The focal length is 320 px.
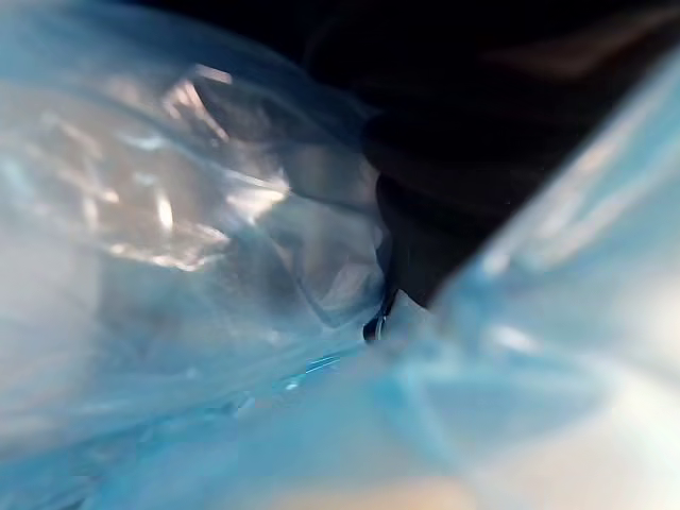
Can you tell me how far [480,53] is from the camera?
0.128m

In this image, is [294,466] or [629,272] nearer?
[294,466]

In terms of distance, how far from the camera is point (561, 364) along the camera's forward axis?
27.5cm

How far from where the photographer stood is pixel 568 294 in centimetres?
27.5

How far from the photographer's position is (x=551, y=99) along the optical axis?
11.2 centimetres

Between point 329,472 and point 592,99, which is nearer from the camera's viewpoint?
point 592,99

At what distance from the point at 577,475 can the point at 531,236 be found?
18.8 cm

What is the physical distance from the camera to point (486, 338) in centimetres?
28.1

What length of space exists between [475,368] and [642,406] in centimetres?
11.8

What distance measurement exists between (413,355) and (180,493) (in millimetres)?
155

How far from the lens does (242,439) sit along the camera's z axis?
0.442 feet

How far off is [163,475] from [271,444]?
9.1 centimetres

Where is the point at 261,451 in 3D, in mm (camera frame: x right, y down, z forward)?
(-35, 76, 132)

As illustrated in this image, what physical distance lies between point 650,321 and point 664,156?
0.432ft

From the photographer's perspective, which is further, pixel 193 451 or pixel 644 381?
pixel 644 381

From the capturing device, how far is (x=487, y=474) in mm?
248

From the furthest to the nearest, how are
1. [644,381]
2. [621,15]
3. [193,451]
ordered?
1. [644,381]
2. [193,451]
3. [621,15]

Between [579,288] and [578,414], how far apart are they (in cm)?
10.4

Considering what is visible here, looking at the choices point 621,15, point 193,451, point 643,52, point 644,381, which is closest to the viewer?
point 643,52

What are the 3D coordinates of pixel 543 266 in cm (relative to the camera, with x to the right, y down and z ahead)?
(16.5, 0.1, 27.2)

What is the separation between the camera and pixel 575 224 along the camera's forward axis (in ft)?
0.850

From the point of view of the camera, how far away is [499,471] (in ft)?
0.817

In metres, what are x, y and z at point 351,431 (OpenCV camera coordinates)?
(0.001, 0.074, 0.143)
